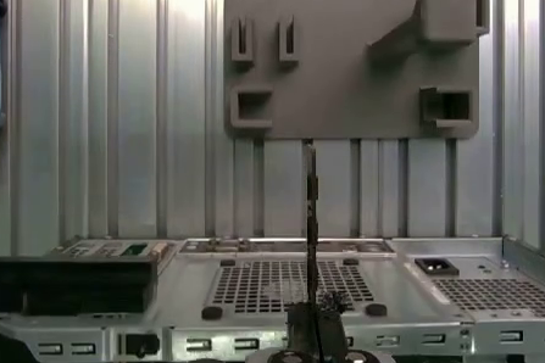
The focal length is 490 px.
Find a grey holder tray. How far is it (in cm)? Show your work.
Location: (355, 6)
Edges: (224, 3), (488, 0)
Size in pixels = √((488 - 224)² + (3 - 0)²) = 264 px
True size ≈ 20.1 cm
Distance = focal length · true size / size in pixels = 490 · 20.1 / 264 = 37.3 cm
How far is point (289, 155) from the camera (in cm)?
39.5
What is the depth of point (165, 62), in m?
0.393
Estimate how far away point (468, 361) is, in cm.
24.1
